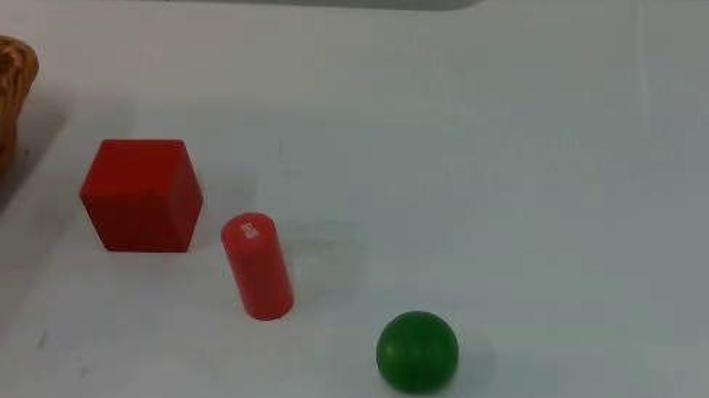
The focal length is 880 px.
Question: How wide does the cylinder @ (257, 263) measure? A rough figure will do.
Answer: 3 cm

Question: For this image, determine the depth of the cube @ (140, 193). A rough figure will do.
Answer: 51 cm

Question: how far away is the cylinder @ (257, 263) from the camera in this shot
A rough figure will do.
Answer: 48 cm

